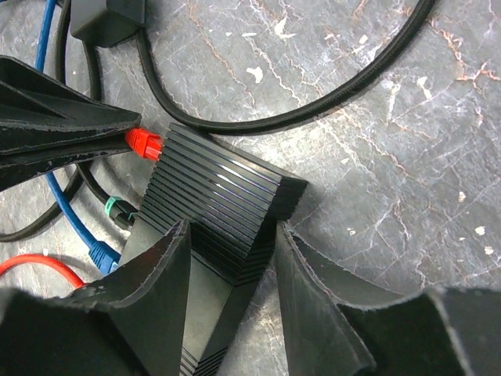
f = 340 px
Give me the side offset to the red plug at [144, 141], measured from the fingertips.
Probably 5.0 cm left.
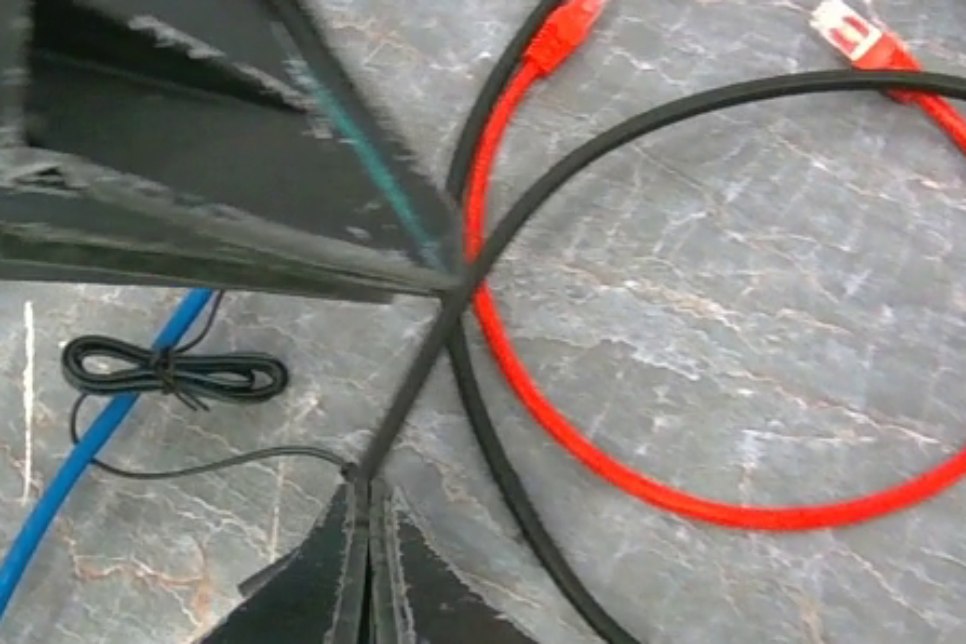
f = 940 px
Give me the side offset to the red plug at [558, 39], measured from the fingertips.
Probably 6.3 cm right.
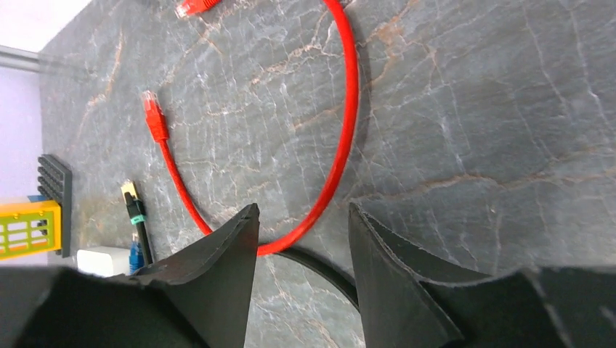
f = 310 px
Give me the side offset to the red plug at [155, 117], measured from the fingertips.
Probably 12.5 cm left.
